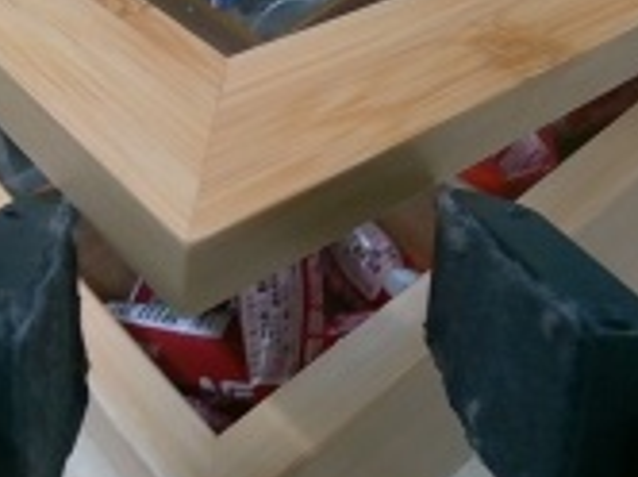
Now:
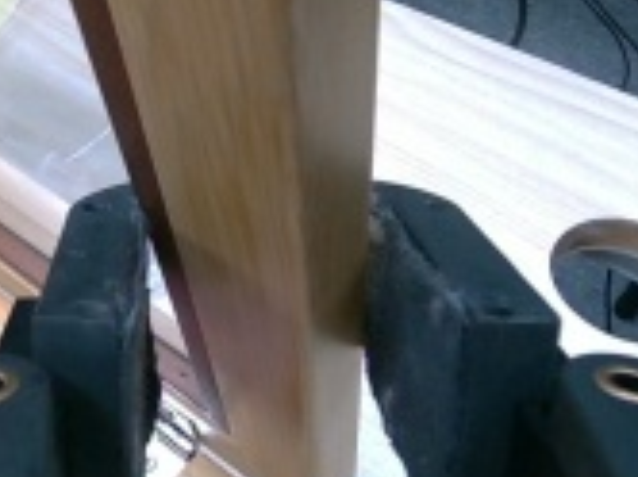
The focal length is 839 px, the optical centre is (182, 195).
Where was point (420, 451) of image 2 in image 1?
on the gripper
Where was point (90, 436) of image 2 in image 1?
on the gripper
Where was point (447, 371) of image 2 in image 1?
on the gripper
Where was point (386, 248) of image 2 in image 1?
on the gripper
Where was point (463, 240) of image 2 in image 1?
on the gripper
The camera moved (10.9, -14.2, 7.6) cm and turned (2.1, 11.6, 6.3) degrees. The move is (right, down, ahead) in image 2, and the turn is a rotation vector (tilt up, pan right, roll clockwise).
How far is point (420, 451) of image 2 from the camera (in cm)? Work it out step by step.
Same point in image 1: it moves with the camera, so can't triangulate
Estimated depth ≈ 8.2 cm
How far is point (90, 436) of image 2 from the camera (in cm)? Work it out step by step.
Same point in image 1: it moves with the camera, so can't triangulate
Estimated depth ≈ 7.2 cm
